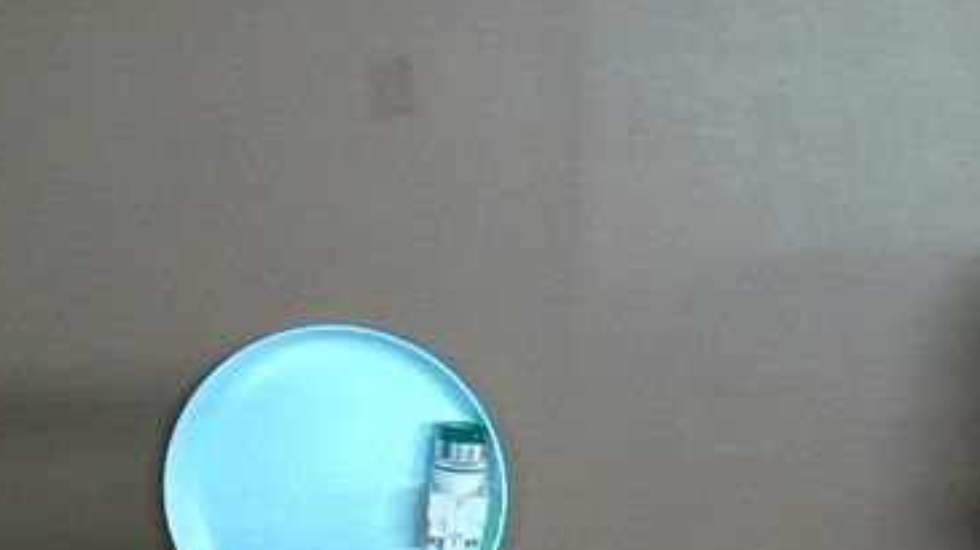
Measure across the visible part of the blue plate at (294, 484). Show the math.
Actual size ≈ 18.5 cm
Opposite edges: (165, 490), (506, 490)
Apparent size = 506 - 165 = 341 px
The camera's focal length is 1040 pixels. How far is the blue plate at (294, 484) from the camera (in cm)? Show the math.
Distance = focal length × actual size / apparent size = 1040 × 18.5 / 341 = 56.4 cm
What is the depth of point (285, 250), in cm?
55.2
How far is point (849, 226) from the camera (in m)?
0.549
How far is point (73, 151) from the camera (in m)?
0.542
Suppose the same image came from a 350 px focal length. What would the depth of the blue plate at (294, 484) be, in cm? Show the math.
Distance = focal length × actual size / apparent size = 350 × 18.5 / 341 = 19.0 cm
